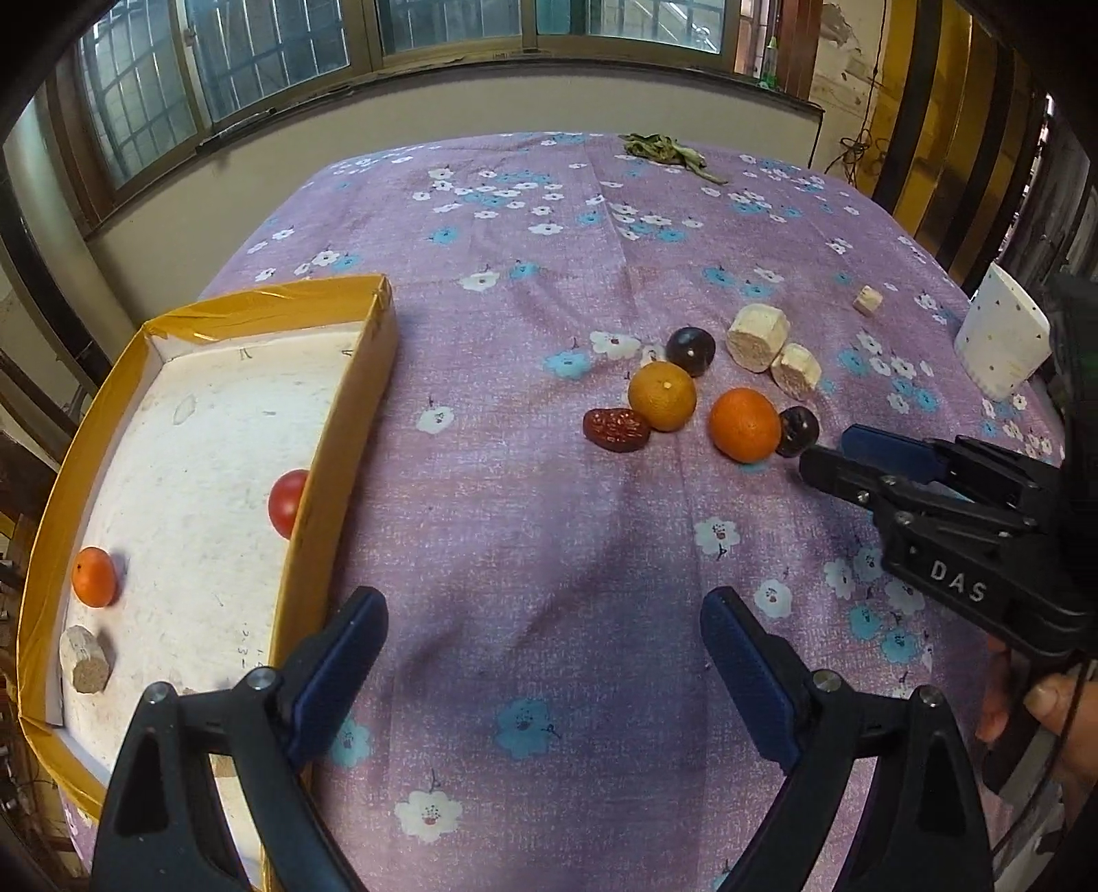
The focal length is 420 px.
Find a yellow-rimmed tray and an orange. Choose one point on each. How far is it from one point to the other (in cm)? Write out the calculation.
Yellow-rimmed tray: pixel (234, 392), depth ≈ 21.4 cm
Orange: pixel (661, 392), depth ≈ 17.8 cm
Difference across the image ≈ 24.9 cm
Depth difference = 21.4 - 17.8 = 3.6 cm
Total distance = √(difference across the image² + depth difference²) = √(24.9² + 3.6²) = 25.2 cm
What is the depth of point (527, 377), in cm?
21.1
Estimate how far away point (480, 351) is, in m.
0.227
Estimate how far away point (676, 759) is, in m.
0.122
